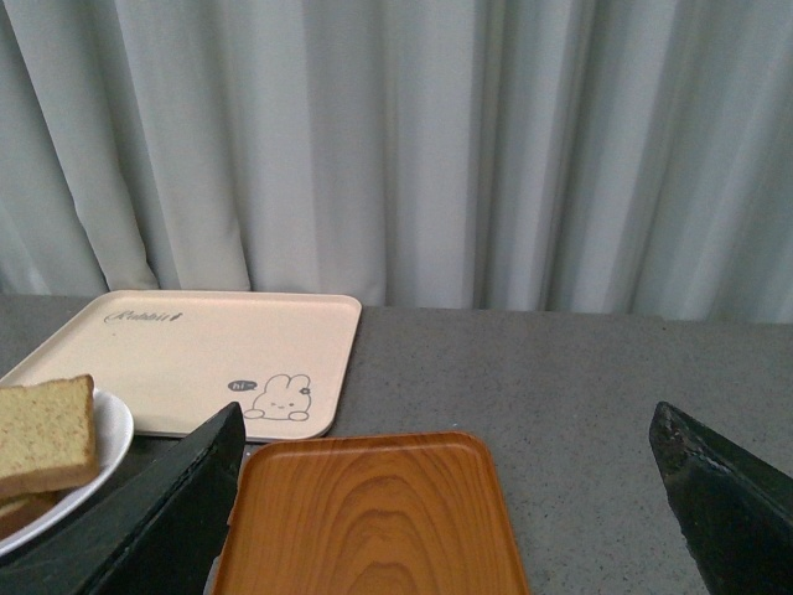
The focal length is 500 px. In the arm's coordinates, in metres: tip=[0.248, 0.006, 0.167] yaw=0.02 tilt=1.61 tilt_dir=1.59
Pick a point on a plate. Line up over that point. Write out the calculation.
Plate: at (112, 414)
Spot straight below the gripper: below the picture
Error right in the picture ≈ -0.267 m
Error up in the picture ≈ 0.260 m
Picture right, in the arm's axes = (cos(yaw), sin(yaw)) = (cos(0.02), sin(0.02)) = (1.000, 0.020)
Picture up, in the arm's axes = (-sin(yaw), cos(yaw)) = (-0.020, 1.000)
Move = error right · picture right + error up · picture up = -0.267 · (1.000, 0.020) + 0.260 · (-0.020, 1.000) = (-0.272, 0.255) m
Target = tip + move = (0.248, 0.006) + (-0.272, 0.255) = (-0.024, 0.261) m
Distance to move = √((-0.272)² + 0.255²) = 0.373 m
Already lined up (within 0.02 m)? 0.373 ≥ 0.02, so no
